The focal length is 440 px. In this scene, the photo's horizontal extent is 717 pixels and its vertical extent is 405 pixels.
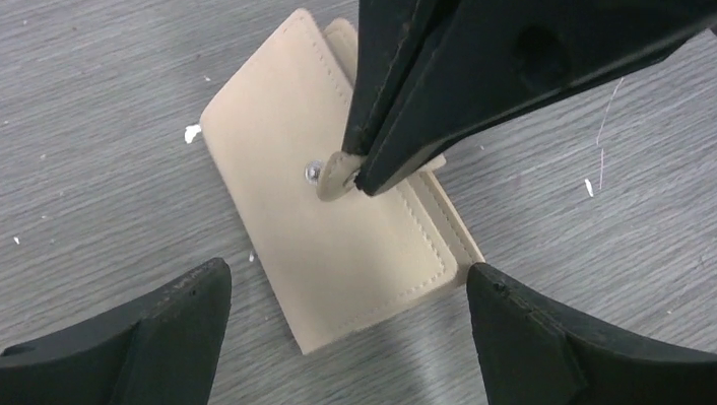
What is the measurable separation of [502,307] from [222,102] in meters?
0.12

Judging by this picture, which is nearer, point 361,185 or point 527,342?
point 527,342

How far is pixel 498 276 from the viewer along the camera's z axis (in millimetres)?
127

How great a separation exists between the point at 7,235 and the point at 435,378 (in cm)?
18.4

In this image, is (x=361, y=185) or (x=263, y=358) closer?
(x=361, y=185)

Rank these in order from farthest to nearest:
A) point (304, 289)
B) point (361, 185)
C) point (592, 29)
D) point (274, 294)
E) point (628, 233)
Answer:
1. point (628, 233)
2. point (274, 294)
3. point (304, 289)
4. point (361, 185)
5. point (592, 29)

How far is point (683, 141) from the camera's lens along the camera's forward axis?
219 mm

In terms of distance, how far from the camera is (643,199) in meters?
0.21

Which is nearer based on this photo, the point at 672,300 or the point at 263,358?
the point at 263,358

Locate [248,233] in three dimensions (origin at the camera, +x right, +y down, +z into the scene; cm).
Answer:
(-4.3, 1.2, 17.1)

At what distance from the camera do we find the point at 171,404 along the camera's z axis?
9.9 cm

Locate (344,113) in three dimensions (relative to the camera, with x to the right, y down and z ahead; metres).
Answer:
(-0.004, -0.029, 0.144)

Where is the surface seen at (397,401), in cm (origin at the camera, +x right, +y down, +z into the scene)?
(1.6, 8.0, 17.2)

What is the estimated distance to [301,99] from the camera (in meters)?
0.15

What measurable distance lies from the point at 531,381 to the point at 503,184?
0.12 metres

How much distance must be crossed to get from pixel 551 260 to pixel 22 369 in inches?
7.51

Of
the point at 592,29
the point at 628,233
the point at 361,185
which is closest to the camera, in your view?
the point at 592,29

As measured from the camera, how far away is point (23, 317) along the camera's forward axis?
16.7cm

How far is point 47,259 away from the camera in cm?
17.4

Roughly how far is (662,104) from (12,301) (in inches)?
12.19

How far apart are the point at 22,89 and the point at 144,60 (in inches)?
2.10

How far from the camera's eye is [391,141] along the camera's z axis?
9.4 centimetres

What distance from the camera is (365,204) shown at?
0.14 metres
